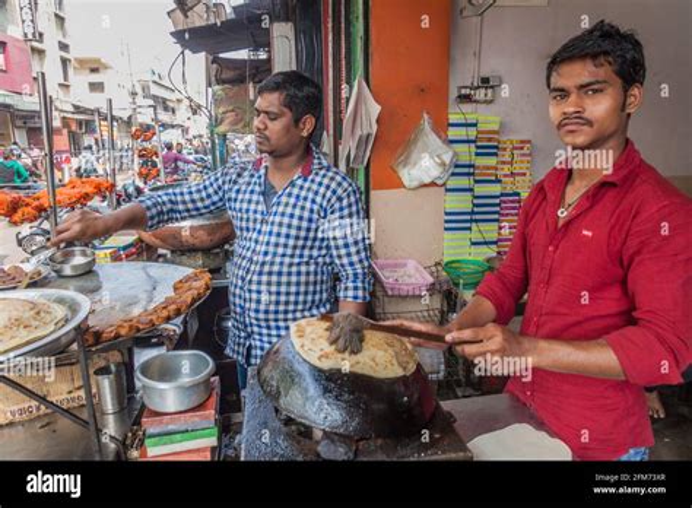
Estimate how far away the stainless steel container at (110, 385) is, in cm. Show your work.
Opposite edges: (107, 363), (116, 413)
Physical span ≈ 23.0 cm
Apparent span = sqrt((116 - 107)^2 + (413 - 363)^2) = 51 px
Focal length ≈ 470 px
Depth = focal length * physical span / apparent span = 470 * 23.0 / 51 = 212.0 cm
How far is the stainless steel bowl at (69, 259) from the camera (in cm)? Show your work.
Opposite edges: (48, 264), (95, 258)
Physical span ≈ 26.0 cm
Apparent span = sqrt((95 - 48)^2 + (264 - 258)^2) = 47 px
Depth = focal length * physical span / apparent span = 470 * 26.0 / 47 = 260.0 cm
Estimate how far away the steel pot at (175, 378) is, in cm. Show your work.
Opposite edges: (135, 370), (215, 370)
Physical span ≈ 32.5 cm
Apparent span = 215 - 135 = 80 px
Depth = focal length * physical span / apparent span = 470 * 32.5 / 80 = 190.9 cm
